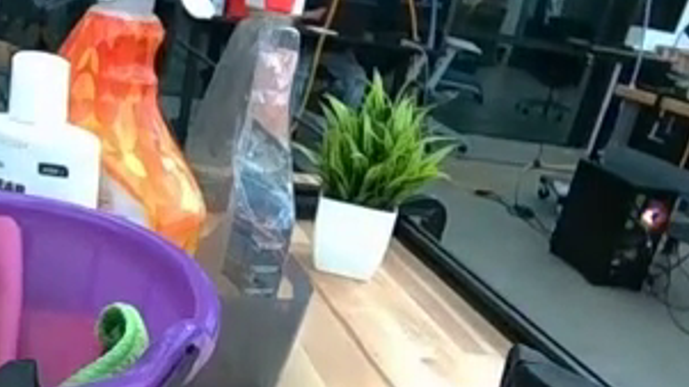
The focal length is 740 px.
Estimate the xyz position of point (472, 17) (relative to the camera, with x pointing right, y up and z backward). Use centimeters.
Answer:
(80.2, 113.6, -524.6)

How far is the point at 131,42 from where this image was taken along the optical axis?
16.41 inches

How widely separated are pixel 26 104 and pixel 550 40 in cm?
524.6

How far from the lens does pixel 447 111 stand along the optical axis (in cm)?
537.6

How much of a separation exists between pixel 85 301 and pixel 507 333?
420 millimetres

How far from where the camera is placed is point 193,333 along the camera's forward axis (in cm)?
21.6

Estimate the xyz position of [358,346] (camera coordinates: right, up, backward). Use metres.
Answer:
(0.009, -0.111, -0.539)

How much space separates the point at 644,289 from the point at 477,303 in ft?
10.383

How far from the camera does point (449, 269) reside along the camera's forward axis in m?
0.716

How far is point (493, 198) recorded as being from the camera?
4.704 metres

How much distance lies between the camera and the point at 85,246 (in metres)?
0.278

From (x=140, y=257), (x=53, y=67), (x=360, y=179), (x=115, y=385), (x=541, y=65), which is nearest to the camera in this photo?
(x=115, y=385)

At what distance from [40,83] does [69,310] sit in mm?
134

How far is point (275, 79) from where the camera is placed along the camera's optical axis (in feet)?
1.426

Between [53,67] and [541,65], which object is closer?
[53,67]

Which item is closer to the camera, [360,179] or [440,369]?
[440,369]

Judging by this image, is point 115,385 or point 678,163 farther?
point 678,163

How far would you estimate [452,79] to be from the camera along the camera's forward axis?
528.8 cm

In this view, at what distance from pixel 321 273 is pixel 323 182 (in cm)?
8.1

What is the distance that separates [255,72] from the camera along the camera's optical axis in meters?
0.425

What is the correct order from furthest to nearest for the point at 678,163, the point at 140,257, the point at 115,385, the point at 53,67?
1. the point at 678,163
2. the point at 53,67
3. the point at 140,257
4. the point at 115,385

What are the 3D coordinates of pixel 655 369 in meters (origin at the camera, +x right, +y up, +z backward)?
(1.062, -0.619, -2.746)

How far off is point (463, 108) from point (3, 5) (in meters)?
5.006
